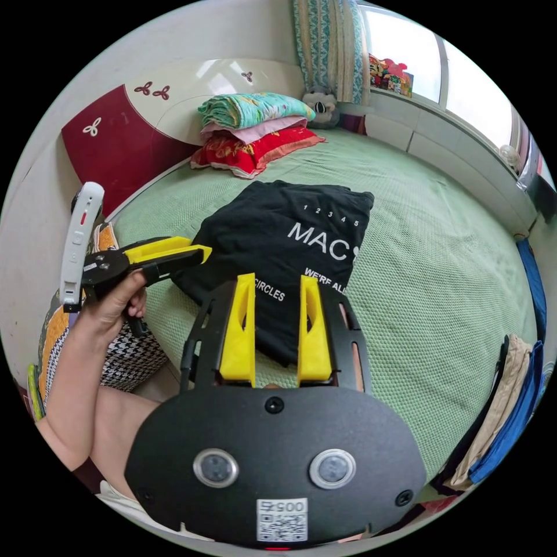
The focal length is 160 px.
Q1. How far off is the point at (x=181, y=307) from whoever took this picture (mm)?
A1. 277 millimetres

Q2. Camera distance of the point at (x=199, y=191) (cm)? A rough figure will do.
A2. 47 centimetres

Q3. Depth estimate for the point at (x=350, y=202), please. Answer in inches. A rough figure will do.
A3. 11 inches

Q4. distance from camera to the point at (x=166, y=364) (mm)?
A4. 623 millimetres

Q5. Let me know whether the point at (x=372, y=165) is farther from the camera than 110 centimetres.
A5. No

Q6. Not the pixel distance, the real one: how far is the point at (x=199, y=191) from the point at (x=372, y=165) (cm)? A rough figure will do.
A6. 71 centimetres

